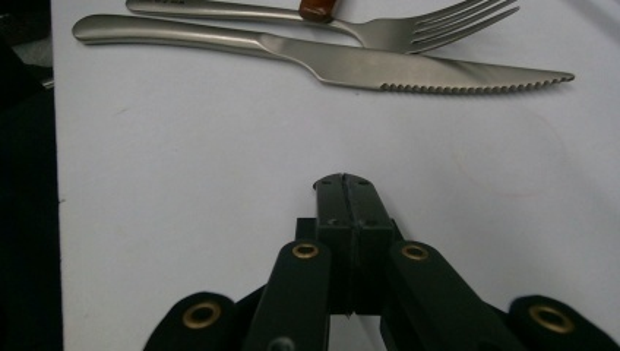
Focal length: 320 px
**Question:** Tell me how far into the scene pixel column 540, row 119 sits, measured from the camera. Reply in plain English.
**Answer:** Maybe 11.9 centimeters.

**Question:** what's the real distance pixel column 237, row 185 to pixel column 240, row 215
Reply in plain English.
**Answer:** That's roughly 1.3 centimeters.

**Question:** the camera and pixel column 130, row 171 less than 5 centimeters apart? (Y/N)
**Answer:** N

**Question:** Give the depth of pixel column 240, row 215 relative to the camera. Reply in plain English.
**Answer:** It's about 11.6 centimeters away.

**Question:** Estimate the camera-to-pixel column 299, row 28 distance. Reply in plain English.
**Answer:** Estimated at 15.3 centimeters.

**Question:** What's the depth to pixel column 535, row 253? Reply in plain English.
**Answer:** It's 9.9 centimeters away.

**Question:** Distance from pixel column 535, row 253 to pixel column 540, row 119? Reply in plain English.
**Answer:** Somewhere around 5.2 centimeters.

